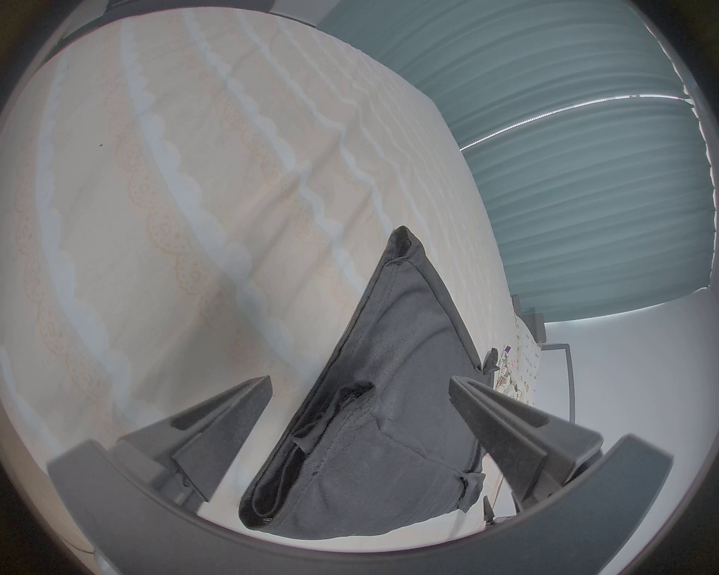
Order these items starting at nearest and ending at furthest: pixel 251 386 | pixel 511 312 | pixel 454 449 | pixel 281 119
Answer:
pixel 251 386
pixel 281 119
pixel 454 449
pixel 511 312

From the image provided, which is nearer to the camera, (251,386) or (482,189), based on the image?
(251,386)

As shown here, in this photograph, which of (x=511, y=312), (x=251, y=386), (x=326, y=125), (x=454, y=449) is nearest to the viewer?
(x=251, y=386)

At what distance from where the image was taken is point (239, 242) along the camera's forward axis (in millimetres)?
99

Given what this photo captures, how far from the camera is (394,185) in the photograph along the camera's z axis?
0.760 feet

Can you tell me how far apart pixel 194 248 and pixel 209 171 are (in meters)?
0.050

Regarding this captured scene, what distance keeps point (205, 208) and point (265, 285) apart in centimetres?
5.7

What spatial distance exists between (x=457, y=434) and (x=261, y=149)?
1.459 feet

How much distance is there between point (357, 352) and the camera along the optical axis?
143 millimetres

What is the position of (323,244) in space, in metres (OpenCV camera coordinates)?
(-0.026, -0.032, 0.142)

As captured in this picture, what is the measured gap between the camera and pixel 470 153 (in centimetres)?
110.3

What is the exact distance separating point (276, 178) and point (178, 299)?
0.100m

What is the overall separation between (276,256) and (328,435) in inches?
4.73

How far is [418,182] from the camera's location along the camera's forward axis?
0.290 m

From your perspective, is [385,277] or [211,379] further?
[385,277]

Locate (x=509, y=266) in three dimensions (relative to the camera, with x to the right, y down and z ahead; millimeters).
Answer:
(1325, -187, 1439)

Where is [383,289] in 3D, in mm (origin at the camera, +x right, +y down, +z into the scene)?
(23, 1, 177)

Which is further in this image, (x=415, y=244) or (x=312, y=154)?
(x=415, y=244)

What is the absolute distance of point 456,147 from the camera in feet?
2.584

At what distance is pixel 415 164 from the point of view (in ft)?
0.996

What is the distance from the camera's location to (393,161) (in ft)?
0.803

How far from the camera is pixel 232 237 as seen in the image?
3.81 inches

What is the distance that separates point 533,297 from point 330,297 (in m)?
2.127
